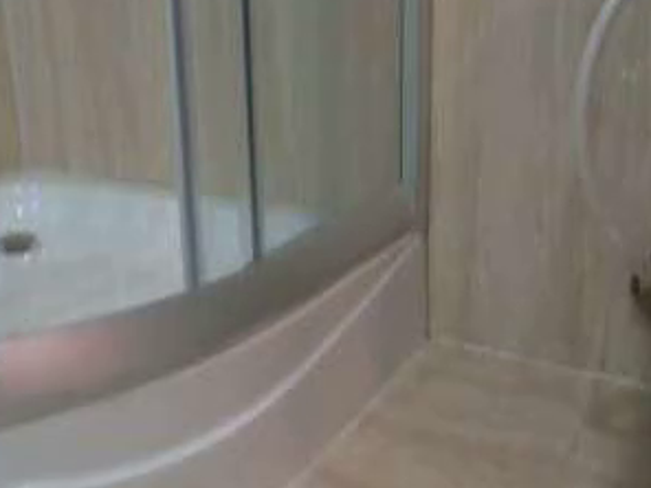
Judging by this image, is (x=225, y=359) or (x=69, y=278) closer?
(x=225, y=359)

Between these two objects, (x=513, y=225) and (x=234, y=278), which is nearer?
(x=234, y=278)

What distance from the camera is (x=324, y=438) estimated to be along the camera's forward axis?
34.31 inches

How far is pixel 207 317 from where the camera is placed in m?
0.727

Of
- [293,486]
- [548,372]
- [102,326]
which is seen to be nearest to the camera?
[102,326]

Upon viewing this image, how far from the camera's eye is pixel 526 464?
0.841 metres

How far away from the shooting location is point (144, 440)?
0.681 meters

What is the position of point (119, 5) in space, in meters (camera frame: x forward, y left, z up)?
(1.303, 0.351, 0.303)

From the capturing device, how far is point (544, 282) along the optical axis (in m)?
1.037

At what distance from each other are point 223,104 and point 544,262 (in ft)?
1.725

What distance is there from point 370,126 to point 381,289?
0.199 meters

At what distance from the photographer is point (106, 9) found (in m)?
1.321

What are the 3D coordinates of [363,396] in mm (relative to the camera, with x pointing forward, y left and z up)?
(951, -53, -154)

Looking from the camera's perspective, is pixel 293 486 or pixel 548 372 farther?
pixel 548 372

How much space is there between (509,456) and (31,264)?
2.567 feet

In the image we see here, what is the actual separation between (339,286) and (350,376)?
3.61 inches

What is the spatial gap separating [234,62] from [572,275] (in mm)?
549

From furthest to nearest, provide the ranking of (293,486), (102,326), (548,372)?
(548,372)
(293,486)
(102,326)

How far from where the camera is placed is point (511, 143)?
102.9cm

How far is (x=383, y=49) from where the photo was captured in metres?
1.066

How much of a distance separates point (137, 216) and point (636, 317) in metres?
0.837

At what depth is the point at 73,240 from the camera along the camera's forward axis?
125.4 cm

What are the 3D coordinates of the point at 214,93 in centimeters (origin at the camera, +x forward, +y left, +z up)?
(73.5, 10.8, 10.9)
